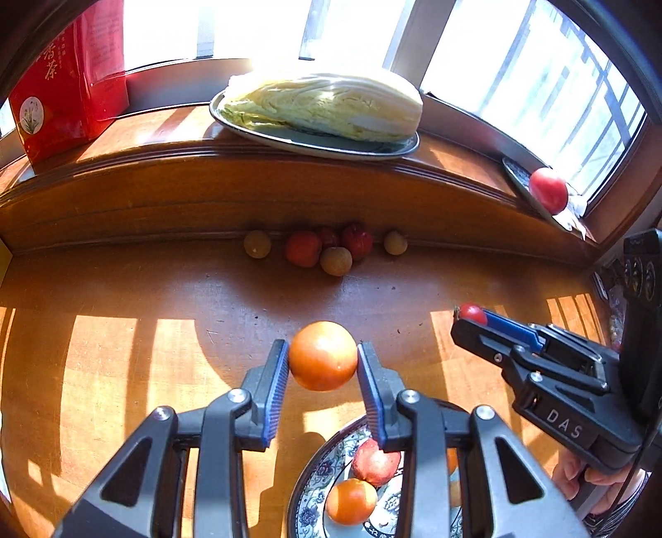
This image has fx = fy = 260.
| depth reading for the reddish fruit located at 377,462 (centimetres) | 12 |
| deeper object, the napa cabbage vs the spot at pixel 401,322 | spot at pixel 401,322 |
